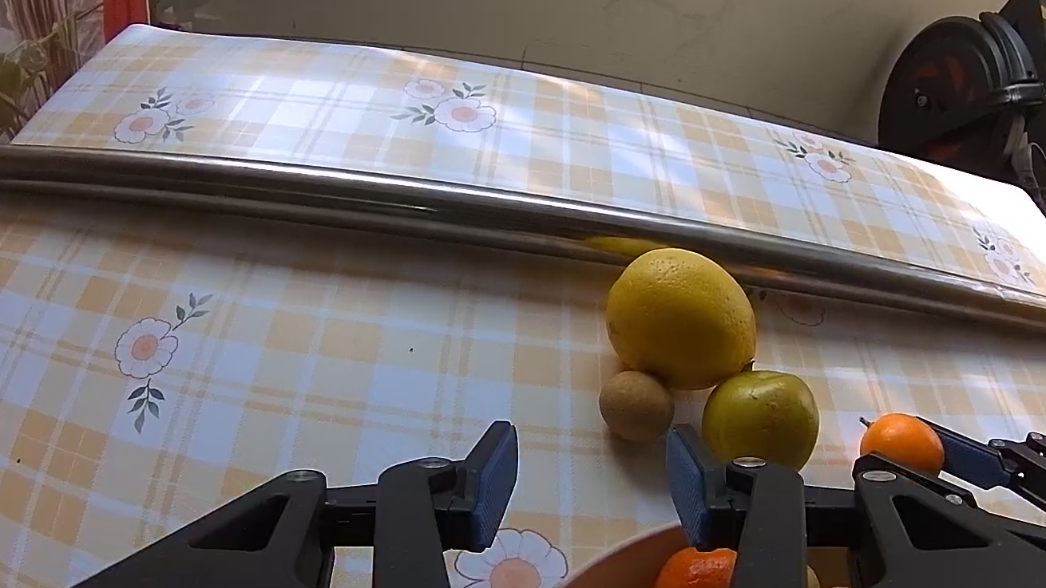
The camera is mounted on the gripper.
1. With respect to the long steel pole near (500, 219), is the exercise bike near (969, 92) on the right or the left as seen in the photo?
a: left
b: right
b
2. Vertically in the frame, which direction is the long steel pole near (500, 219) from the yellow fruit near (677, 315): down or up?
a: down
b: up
b
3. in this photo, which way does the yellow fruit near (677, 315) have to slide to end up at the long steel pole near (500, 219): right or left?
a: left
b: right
a
